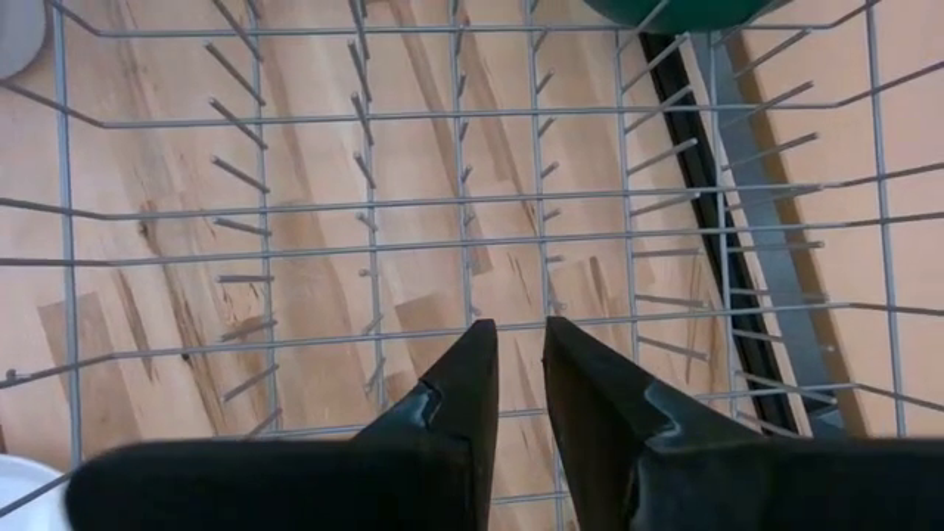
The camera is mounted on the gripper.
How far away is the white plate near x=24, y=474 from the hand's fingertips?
approximately 17.6 inches

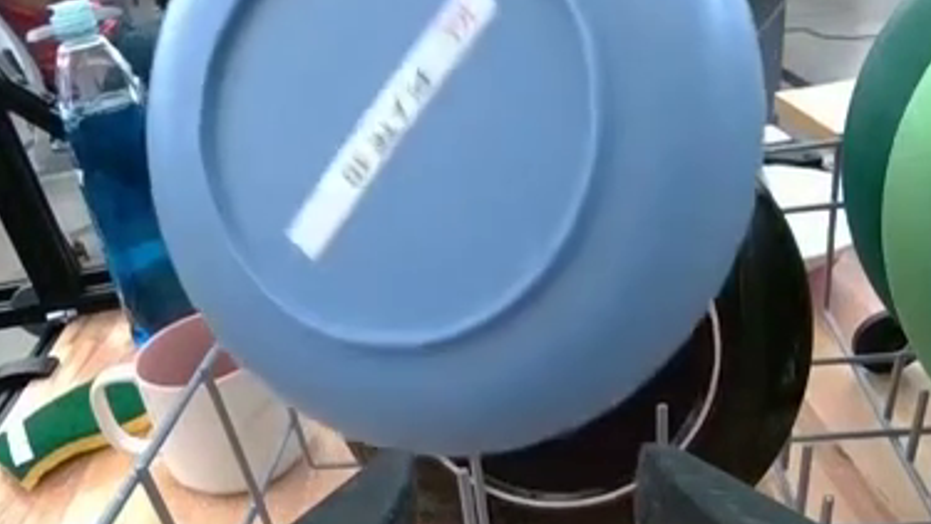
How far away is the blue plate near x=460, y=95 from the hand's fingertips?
approximately 5.1 inches

